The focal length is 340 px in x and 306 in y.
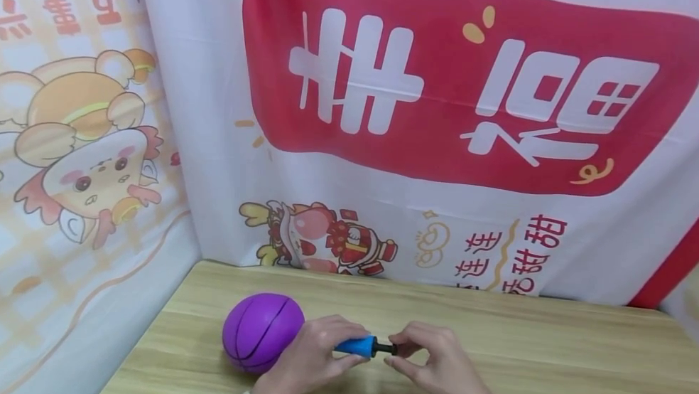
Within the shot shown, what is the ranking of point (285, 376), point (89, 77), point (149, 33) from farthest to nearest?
point (89, 77), point (149, 33), point (285, 376)

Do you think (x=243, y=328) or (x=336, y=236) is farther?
(x=336, y=236)

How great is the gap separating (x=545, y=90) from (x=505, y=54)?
0.082 metres

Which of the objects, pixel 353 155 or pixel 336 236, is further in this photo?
pixel 336 236

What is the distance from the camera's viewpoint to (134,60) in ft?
1.635

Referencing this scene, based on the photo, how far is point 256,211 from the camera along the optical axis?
28.71 inches

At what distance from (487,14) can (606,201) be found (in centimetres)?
40.0

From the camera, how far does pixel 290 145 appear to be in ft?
1.966

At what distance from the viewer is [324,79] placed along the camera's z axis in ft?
1.682

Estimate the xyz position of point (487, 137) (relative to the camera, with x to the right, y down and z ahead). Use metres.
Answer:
(0.217, -0.104, 0.534)

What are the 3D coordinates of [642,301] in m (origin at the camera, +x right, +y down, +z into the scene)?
(0.604, 0.237, 0.728)

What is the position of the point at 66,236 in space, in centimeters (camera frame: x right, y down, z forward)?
(-38.8, 6.0, 46.5)

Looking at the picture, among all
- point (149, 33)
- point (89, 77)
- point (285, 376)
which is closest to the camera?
point (285, 376)

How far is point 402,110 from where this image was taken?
0.524m

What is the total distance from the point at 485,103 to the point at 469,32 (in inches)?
4.50

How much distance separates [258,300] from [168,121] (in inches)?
14.69

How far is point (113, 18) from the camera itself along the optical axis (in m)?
0.451

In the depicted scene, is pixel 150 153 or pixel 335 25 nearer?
pixel 335 25

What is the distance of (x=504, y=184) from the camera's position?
592mm

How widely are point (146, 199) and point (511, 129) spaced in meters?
0.626

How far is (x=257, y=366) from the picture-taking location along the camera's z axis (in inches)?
20.46

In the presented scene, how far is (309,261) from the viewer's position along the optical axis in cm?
77.3

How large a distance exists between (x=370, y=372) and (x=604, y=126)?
0.568m
